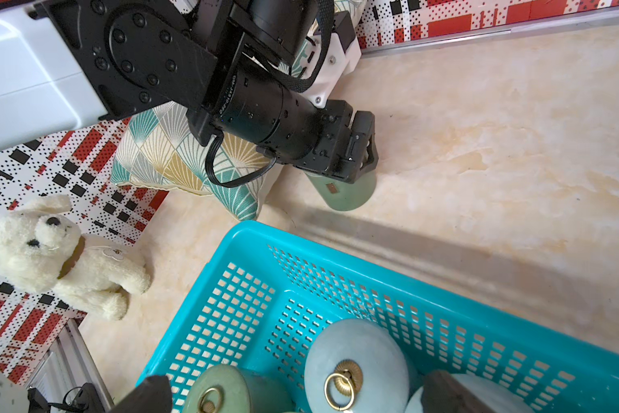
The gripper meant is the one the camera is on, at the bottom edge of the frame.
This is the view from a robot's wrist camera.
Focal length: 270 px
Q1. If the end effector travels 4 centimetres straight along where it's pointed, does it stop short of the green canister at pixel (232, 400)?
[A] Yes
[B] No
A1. A

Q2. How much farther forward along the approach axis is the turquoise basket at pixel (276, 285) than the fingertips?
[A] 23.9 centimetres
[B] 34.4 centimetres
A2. A

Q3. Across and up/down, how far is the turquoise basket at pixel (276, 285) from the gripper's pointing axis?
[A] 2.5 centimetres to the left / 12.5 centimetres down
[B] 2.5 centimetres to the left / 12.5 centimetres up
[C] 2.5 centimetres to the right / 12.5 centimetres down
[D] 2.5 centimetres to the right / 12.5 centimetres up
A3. A

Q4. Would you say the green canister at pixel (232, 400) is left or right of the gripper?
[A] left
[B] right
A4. A

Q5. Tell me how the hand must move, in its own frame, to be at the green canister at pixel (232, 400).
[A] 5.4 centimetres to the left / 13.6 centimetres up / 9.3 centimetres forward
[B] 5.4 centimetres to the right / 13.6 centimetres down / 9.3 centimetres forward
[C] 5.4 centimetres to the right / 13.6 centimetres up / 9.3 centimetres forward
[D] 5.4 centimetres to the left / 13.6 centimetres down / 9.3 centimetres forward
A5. D

